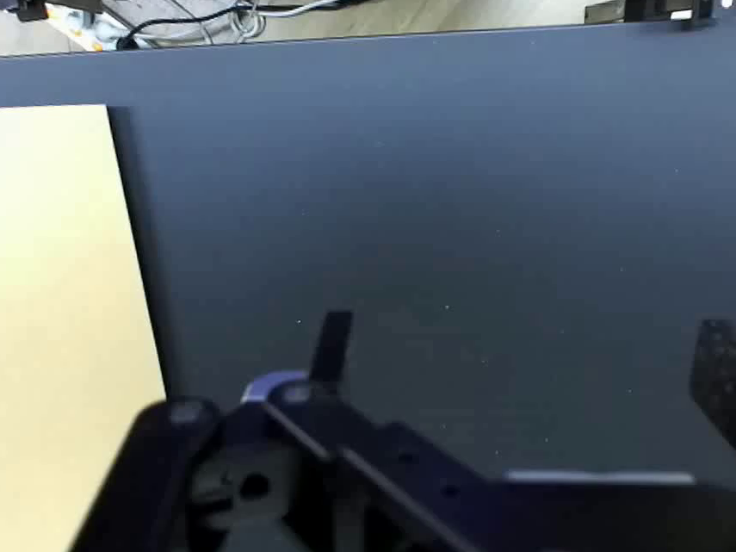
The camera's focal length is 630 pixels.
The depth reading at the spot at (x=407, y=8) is 128.3 centimetres.
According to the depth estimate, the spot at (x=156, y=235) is 49.0 centimetres from the camera.
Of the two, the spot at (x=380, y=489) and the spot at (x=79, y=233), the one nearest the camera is the spot at (x=380, y=489).
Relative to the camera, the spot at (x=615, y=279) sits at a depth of 50.5 centimetres.
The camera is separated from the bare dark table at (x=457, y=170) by 47.2 centimetres.
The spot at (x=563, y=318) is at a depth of 51.7 centimetres.
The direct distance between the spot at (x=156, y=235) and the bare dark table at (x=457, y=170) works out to 23.3 centimetres.
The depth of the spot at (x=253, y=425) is 11.5 centimetres.
